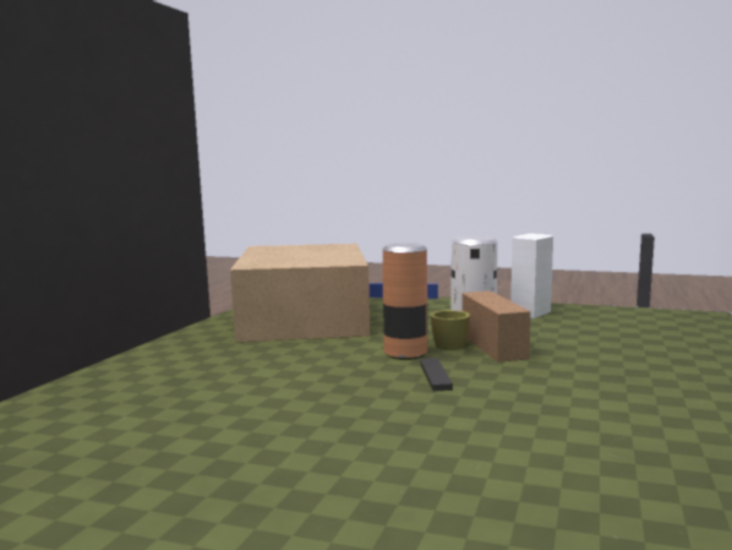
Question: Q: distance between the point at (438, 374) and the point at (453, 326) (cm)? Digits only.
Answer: 11

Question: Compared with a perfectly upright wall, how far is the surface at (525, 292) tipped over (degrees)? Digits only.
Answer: 0

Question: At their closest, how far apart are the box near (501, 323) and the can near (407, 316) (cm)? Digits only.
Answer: 7

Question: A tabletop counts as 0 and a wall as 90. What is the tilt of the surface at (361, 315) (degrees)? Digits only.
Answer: 90

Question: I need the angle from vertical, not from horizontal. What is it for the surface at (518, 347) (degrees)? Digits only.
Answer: 0

